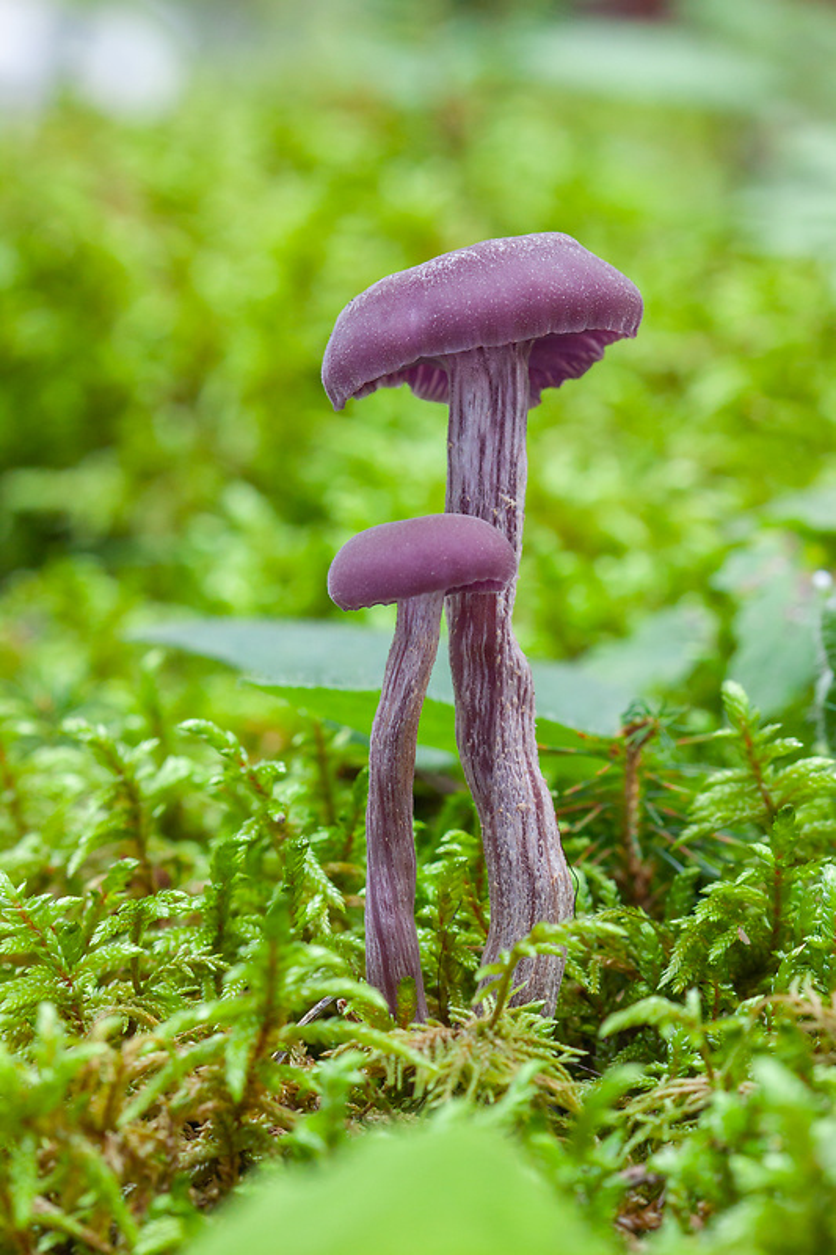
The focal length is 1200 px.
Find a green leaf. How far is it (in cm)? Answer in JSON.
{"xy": [359, 665], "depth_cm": 15.8}
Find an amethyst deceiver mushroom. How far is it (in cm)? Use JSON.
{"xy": [493, 389], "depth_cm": 12.4}
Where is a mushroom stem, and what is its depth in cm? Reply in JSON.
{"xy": [501, 673], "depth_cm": 12.3}
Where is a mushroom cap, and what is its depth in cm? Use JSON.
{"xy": [482, 317], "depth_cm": 11.0}
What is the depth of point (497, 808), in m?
0.121
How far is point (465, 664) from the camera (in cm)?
12.3
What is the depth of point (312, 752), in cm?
17.1
